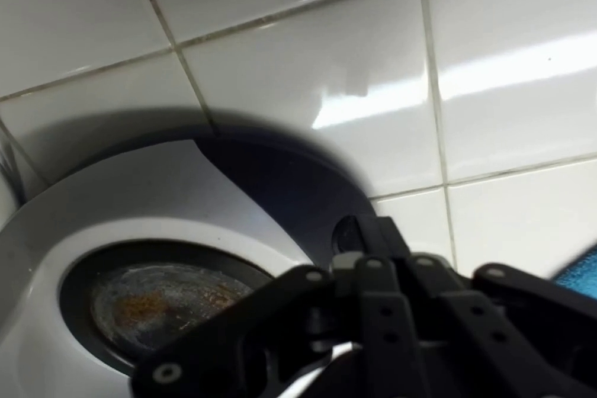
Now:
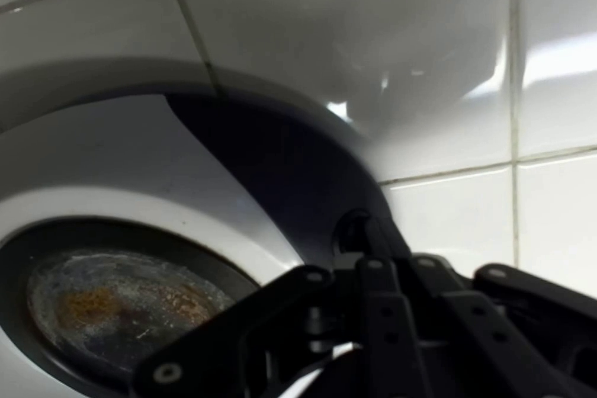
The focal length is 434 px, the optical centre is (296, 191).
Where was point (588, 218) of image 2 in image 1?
[504, 222]
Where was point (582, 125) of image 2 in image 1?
[491, 157]
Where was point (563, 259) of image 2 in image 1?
[489, 253]
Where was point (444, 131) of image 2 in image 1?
[392, 164]
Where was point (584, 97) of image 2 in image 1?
[490, 138]
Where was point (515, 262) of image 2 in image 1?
[454, 257]
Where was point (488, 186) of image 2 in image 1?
[428, 202]
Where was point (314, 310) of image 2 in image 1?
on the gripper
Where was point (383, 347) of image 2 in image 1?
on the gripper
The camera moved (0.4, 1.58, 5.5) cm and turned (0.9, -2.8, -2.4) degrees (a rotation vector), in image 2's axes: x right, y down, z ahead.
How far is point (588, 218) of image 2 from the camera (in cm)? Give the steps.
Match in image 1: (504, 222)
Lens distortion: small
Corrected for the turn = (504, 222) rotated by (-0.9, 2.8, 2.4) degrees = (529, 239)
Disparity in x = 529 − 588 = -59 px
Pixels from centre = 529 − 296 = 233 px
Depth = (focal length × move right − pixels from centre × move ahead) / disparity = (434 × 0.4 − 233 × 5.5) / (-59) = (173.6 − 1281.5) / (-59) = -1107.9 / (-59) = 18.8 cm
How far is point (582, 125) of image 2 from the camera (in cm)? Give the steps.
Match in image 1: (491, 157)
Lens distortion: small
Corrected for the turn = (491, 157) rotated by (-0.9, 2.8, 2.4) degrees = (518, 172)
Disparity in x = 518 − 582 = -64 px
Pixels from centre = 518 − 296 = 222 px
Depth = (focal length × move right − pixels from centre × move ahead) / disparity = (434 × 0.4 − 222 × 5.5) / (-64) = (173.6 − 1221) / (-64) = -1047.4 / (-64) = 16.4 cm
